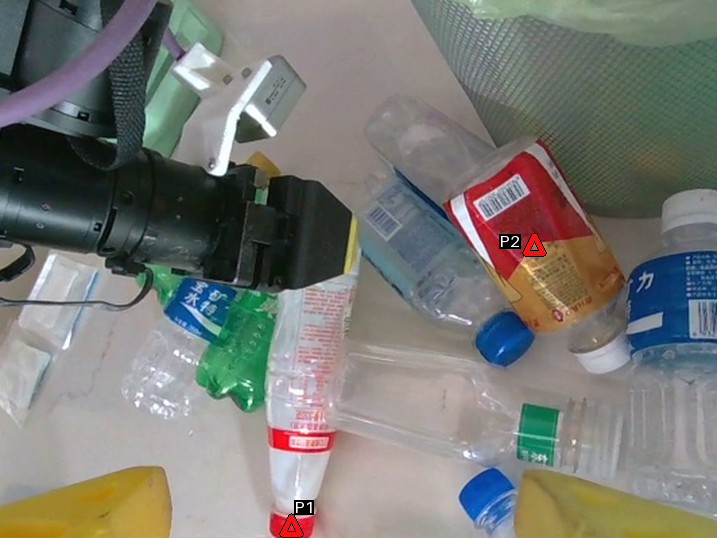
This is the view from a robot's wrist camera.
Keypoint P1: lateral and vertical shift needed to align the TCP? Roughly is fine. left: 3 cm, down: 21 cm
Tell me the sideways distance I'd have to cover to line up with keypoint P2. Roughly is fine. right: 10 cm
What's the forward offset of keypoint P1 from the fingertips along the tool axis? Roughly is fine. about 17 cm
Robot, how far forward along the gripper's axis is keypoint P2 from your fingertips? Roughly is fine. about 18 cm
